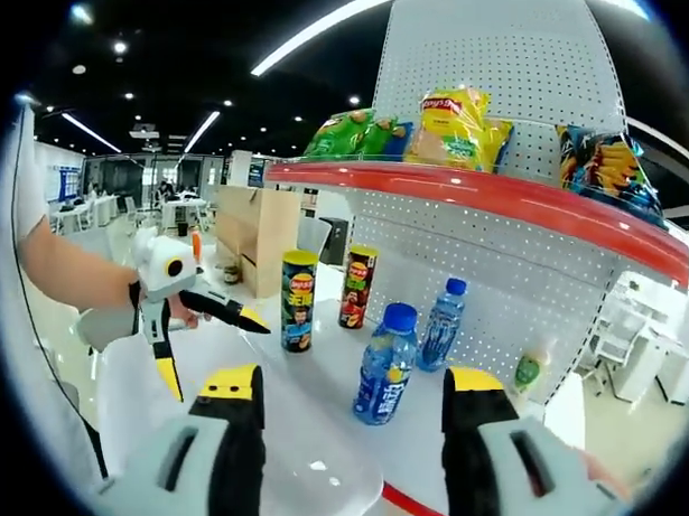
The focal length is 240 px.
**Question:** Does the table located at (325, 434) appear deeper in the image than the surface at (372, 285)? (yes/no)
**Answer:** No

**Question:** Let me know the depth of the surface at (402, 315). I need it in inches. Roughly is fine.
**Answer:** 10 inches

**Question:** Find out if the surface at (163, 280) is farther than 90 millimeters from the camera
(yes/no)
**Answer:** Yes

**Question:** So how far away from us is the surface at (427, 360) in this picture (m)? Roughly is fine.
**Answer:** 0.44 meters

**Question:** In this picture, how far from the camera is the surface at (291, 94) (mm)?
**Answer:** 2837 millimeters

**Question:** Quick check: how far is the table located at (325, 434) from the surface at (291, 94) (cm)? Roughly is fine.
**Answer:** 379 centimeters

